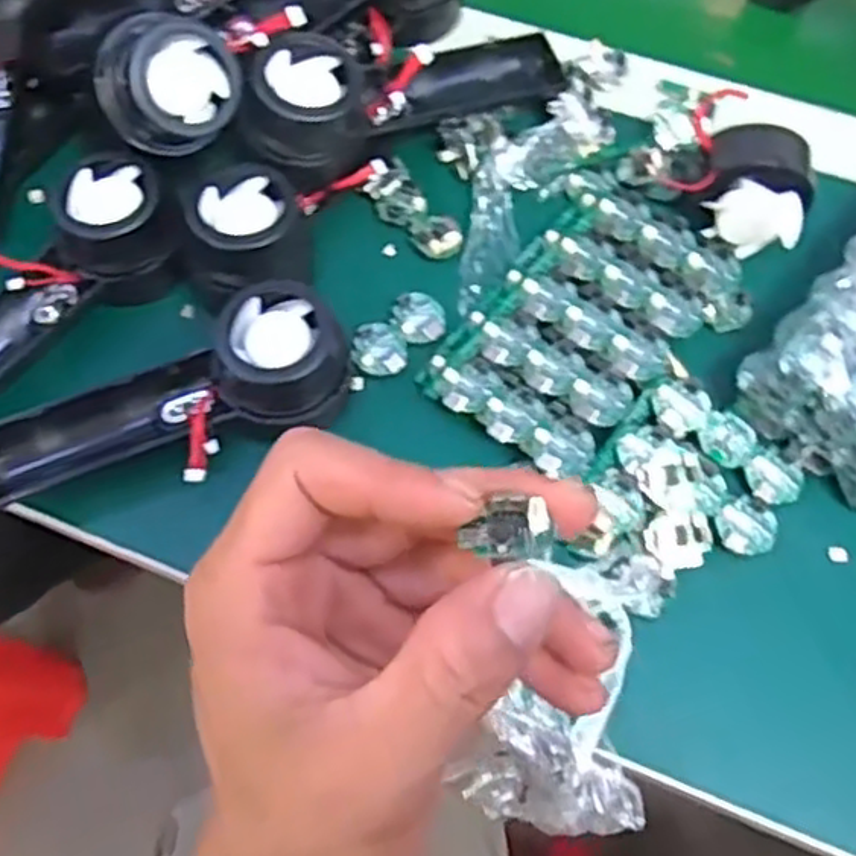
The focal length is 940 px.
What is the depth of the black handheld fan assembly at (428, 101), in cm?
45.9
